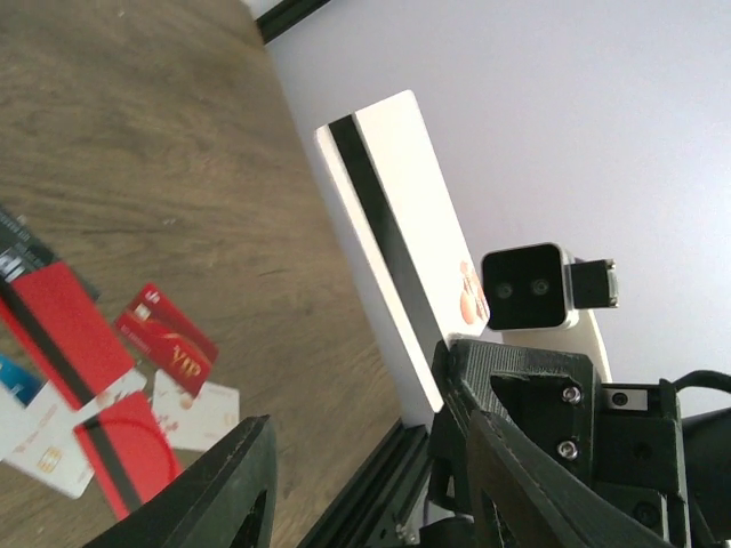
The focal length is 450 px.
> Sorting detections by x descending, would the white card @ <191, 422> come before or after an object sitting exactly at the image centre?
after
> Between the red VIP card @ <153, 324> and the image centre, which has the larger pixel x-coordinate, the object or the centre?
the centre
